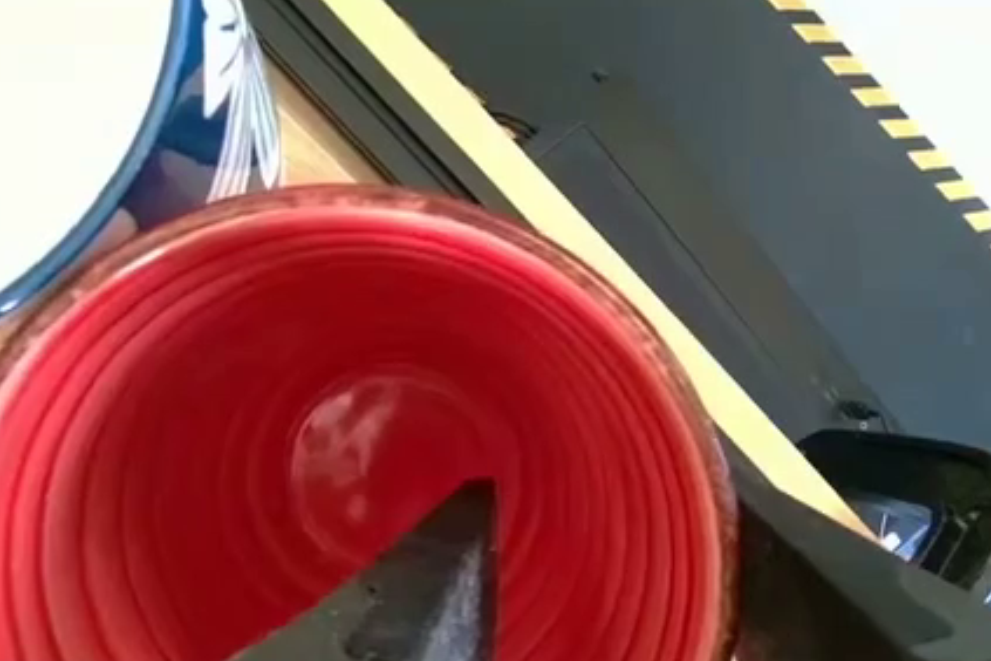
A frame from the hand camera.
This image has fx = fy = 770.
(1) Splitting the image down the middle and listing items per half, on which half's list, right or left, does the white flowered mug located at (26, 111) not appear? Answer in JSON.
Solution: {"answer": "right"}
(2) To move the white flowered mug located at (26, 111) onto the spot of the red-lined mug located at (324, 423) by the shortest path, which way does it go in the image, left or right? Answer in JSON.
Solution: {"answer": "right"}
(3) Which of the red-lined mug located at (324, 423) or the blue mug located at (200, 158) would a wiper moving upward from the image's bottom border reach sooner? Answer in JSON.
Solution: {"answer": "the red-lined mug"}
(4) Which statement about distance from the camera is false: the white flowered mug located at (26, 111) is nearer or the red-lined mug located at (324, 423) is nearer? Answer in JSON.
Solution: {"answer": "the red-lined mug is nearer"}
